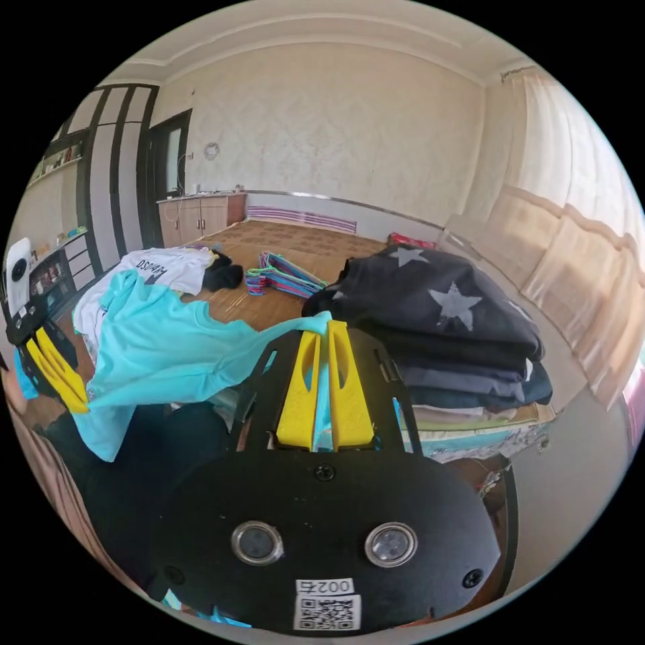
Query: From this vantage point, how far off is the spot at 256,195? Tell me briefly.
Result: 2.06 meters, roughly.
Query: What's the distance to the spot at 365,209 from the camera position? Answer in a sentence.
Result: It's about 2.05 meters away.
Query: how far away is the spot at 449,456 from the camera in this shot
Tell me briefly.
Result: About 0.50 meters from the camera.
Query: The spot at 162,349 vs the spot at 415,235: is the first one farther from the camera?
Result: No
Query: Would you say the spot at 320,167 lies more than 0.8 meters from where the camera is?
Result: Yes
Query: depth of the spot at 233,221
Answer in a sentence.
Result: It's about 1.99 meters away.
